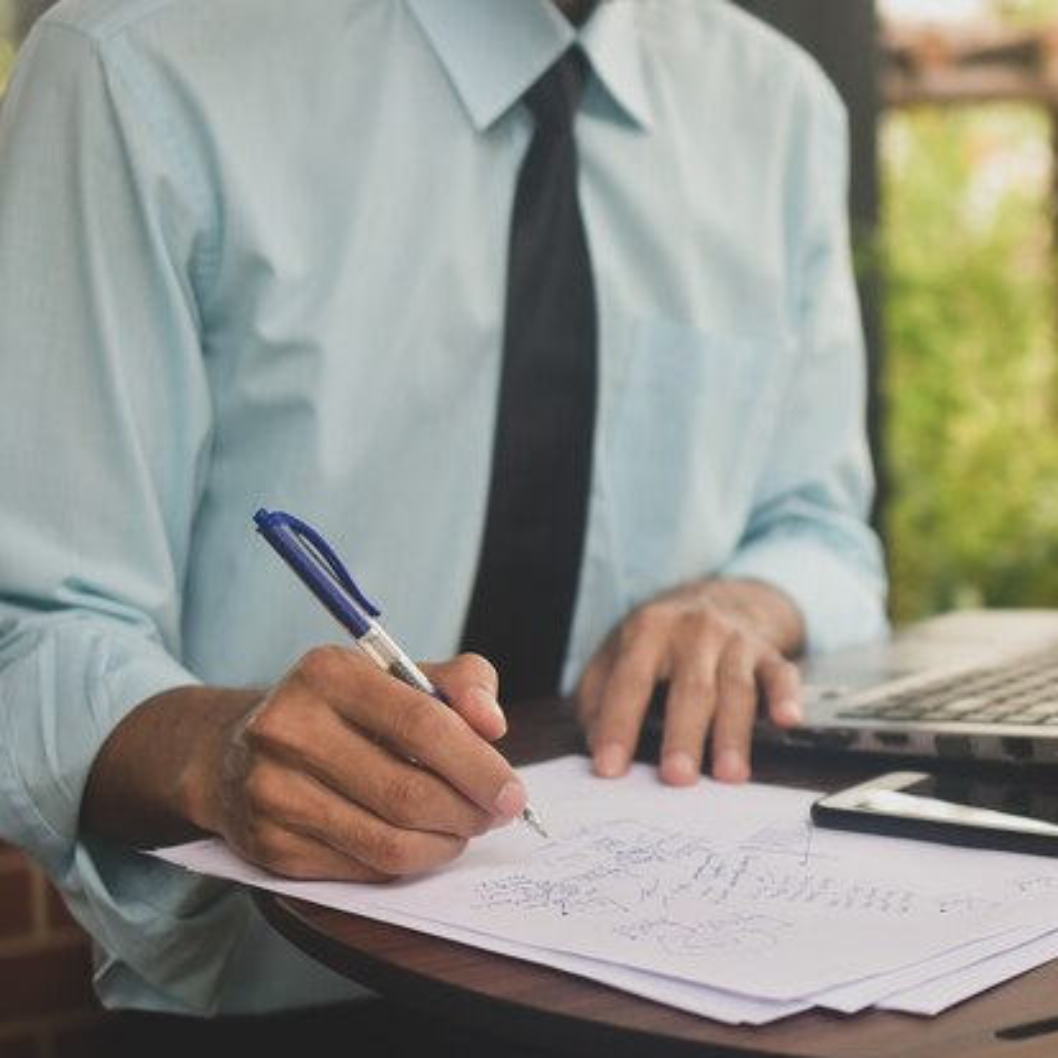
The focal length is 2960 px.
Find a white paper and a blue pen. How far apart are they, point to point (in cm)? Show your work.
White paper: at (739, 895), depth ≈ 91.2 cm
Blue pen: at (348, 606), depth ≈ 95.2 cm
Offset in the image plane ≈ 15.4 cm
Depth offset = 95.2 − 91.2 = 4.0 cm
Straight-line distance = √(offset in the image plane² + depth offset²) = √(15.4² + 4.0²) = 15.9 cm
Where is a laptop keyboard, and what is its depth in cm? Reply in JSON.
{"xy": [1041, 681], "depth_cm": 114.3}
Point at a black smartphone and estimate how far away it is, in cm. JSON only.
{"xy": [1046, 821], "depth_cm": 96.3}
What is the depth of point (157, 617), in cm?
112.2
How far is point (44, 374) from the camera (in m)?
1.11
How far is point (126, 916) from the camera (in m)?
1.05
